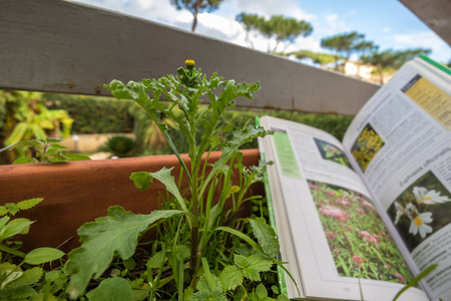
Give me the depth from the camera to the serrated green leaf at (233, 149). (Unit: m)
0.326 metres

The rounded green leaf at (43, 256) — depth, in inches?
11.7 inches

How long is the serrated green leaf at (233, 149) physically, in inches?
4.0 inches

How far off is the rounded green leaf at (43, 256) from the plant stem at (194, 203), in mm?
165 millimetres

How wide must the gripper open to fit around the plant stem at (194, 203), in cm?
0.7 centimetres

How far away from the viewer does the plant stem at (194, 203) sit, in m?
0.339 metres

